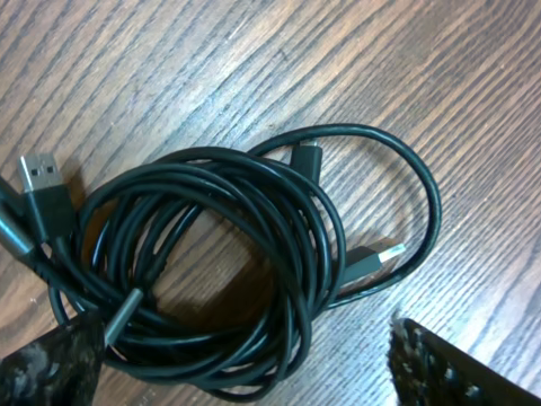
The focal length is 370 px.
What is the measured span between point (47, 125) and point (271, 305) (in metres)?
0.121

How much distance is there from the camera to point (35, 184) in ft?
0.396

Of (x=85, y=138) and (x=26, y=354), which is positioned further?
(x=85, y=138)

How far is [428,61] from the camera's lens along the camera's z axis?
16.7cm

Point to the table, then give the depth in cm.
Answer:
(477,68), 16.9 cm

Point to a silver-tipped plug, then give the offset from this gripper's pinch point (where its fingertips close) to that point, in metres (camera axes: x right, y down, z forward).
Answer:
(375, 258), offset (0.049, -0.011, 0.059)

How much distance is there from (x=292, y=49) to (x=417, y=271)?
0.375 ft

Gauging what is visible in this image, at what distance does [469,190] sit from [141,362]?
0.523 feet

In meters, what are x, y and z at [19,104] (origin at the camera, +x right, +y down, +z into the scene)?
(-0.108, -0.042, 0.151)

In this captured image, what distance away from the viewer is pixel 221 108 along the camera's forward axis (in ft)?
0.521

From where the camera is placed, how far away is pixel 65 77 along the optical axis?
0.152 metres

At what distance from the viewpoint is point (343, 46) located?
6.41 inches

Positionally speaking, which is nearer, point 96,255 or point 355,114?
point 96,255

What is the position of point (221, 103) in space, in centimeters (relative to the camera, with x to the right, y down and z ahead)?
(-2.2, -4.3, 15.9)

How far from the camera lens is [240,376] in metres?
0.141

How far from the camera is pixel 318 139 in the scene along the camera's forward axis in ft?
0.536

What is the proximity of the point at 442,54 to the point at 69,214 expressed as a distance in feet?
0.560

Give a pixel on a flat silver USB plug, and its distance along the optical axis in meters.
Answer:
[42, 178], 0.124 meters

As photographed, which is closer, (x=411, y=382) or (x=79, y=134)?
(x=411, y=382)

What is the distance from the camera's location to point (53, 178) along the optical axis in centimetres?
12.7
